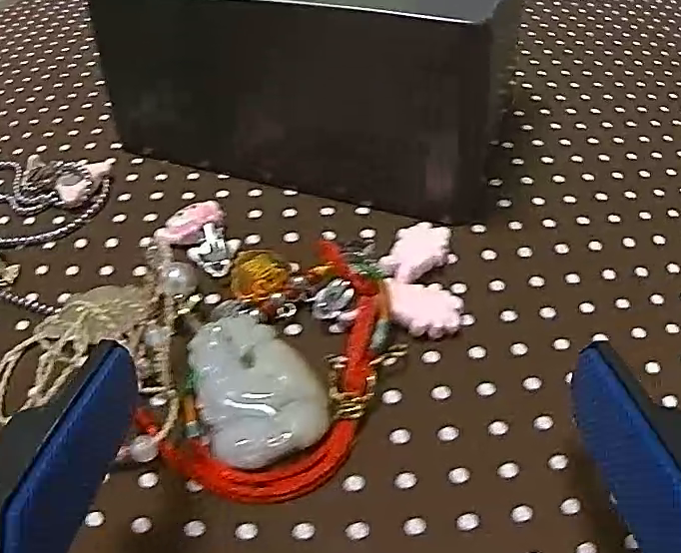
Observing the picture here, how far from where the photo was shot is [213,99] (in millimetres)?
195

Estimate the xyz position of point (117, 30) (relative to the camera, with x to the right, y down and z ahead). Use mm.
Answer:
(-77, -82, 190)

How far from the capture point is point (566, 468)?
133 millimetres

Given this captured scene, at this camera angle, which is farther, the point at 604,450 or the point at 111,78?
the point at 111,78

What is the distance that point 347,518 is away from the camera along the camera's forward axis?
0.420 ft

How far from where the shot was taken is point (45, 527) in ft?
0.240

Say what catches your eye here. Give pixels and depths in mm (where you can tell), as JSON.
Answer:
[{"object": "green stone pendant", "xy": [253, 390], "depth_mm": 143}, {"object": "red cord", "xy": [295, 469]}]

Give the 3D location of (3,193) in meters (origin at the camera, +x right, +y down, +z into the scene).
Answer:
(-0.130, -0.028, 0.212)

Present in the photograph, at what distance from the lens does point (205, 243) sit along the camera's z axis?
18.4cm

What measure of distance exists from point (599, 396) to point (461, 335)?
0.205ft

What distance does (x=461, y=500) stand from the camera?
13.0cm

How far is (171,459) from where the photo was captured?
13.6 centimetres

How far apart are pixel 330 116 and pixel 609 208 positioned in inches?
3.91

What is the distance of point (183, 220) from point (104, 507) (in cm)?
9.4

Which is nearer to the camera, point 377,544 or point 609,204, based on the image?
point 377,544

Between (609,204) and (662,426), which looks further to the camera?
(609,204)

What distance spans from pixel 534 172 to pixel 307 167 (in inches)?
3.21

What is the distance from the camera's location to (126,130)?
222mm
